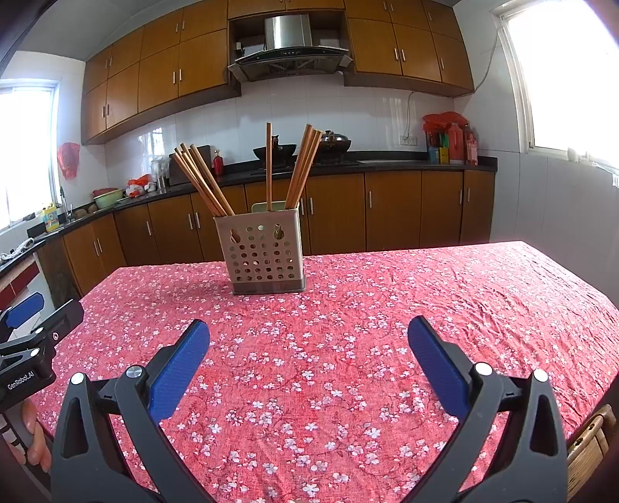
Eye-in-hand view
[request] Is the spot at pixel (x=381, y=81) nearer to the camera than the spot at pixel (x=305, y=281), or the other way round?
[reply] The spot at pixel (x=305, y=281)
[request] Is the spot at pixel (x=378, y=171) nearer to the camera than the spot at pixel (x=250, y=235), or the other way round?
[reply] The spot at pixel (x=250, y=235)
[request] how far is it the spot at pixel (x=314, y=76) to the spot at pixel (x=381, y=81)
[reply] 0.56 m
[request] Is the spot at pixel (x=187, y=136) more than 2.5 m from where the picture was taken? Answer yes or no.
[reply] No
